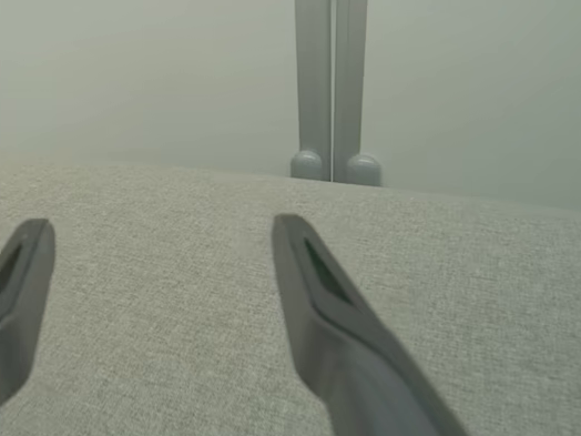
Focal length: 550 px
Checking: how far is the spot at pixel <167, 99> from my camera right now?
Roughly 71.2 cm

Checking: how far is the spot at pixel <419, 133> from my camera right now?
Roughly 65.1 cm

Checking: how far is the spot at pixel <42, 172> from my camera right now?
Roughly 40.8 cm

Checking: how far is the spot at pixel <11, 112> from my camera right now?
Roughly 80.6 cm

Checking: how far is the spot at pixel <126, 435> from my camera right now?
Roughly 20.6 cm

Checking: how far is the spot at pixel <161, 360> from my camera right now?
Roughly 23.9 cm

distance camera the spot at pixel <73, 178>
Roughly 39.9 cm

